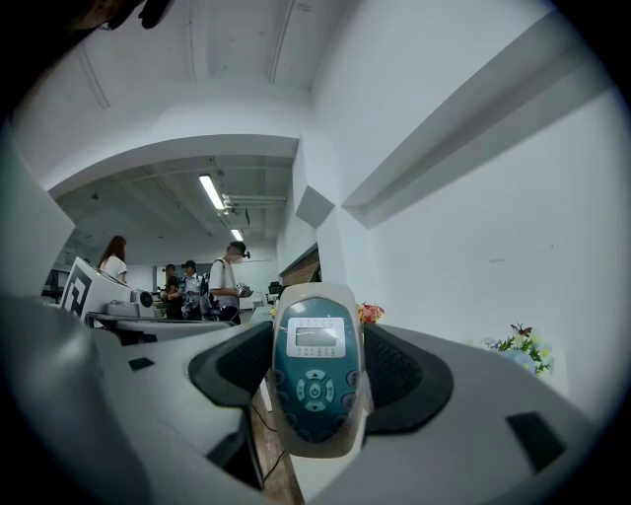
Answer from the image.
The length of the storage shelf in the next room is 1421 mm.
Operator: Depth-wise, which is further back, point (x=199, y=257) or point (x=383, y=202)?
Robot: Point (x=199, y=257)
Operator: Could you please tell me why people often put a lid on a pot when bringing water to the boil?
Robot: A lid keeps the heat in, so the water boils faster.
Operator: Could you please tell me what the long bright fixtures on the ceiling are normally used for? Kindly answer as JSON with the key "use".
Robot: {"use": "lighting the room"}
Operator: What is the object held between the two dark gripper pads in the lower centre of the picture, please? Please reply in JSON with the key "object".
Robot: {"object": "remote control"}
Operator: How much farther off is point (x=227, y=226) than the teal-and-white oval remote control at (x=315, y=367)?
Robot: About 373.3 cm
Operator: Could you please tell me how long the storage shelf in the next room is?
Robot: It is 1421 mm long.
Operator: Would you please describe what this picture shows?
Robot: A gripper holds a teal and off-white handheld device with a small screen and buttons in a white-walled room, with flowers nearby and several people in the background.
